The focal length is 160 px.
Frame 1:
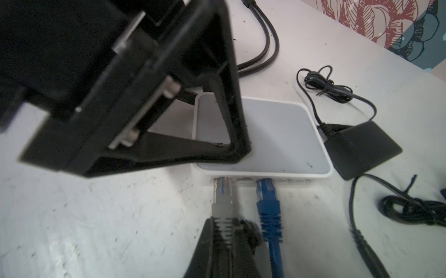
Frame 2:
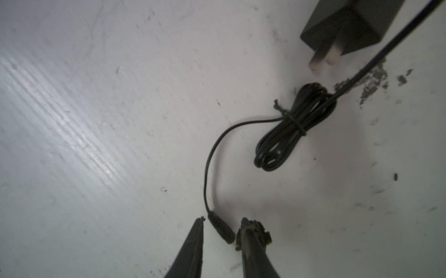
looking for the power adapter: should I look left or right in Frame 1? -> right
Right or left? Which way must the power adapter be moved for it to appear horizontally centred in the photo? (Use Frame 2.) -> left
